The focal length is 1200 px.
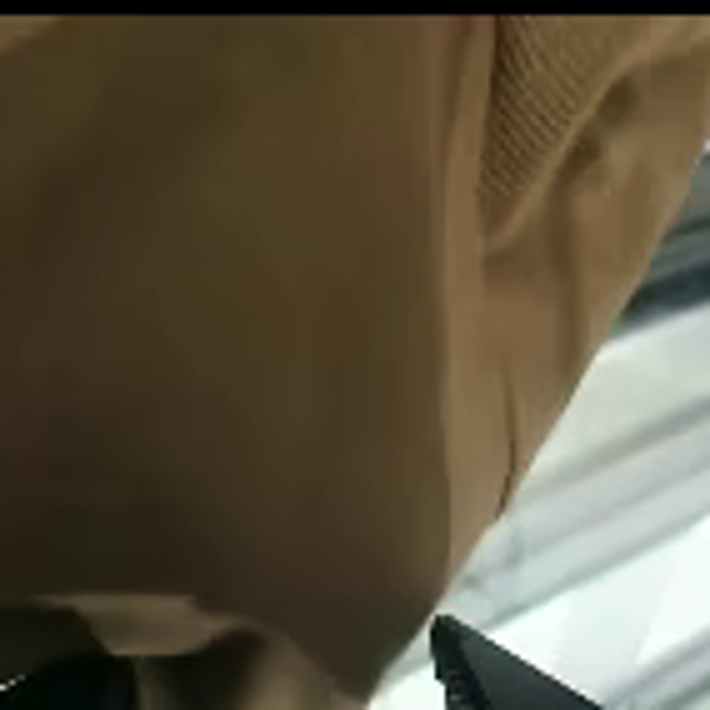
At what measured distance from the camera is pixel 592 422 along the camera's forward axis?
0.745ft

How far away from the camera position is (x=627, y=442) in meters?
0.238

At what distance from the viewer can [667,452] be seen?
25.0cm

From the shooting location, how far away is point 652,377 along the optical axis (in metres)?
0.233

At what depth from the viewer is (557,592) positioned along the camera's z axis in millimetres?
249

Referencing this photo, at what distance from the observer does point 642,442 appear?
24.2cm

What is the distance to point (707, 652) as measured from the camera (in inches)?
12.33

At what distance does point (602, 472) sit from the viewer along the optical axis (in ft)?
0.780
